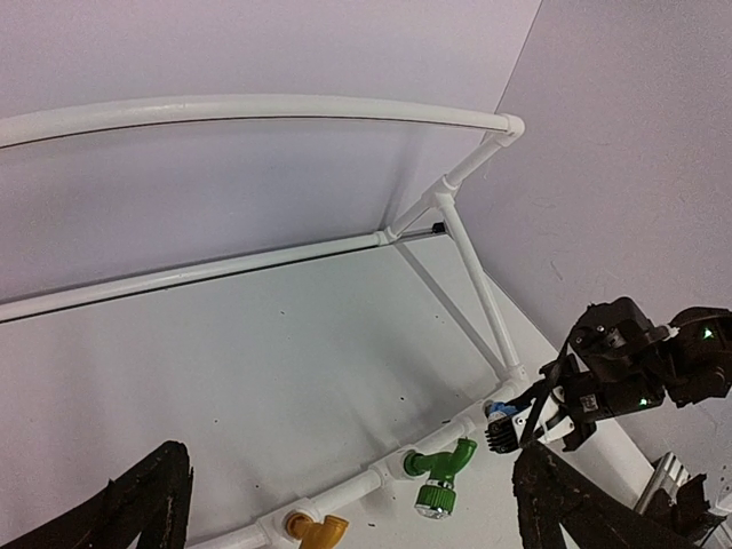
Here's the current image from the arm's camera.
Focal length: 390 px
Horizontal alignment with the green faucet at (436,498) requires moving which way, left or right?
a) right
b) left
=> a) right
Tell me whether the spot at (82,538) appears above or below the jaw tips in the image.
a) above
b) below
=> b) below
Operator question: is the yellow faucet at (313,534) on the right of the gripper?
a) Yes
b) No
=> b) No
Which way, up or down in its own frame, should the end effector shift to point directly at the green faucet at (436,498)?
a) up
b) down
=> b) down
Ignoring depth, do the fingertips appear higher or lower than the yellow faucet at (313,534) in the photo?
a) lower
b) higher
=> b) higher
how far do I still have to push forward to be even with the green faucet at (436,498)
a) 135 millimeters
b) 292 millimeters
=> a) 135 millimeters
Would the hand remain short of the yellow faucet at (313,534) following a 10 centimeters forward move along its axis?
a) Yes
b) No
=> b) No
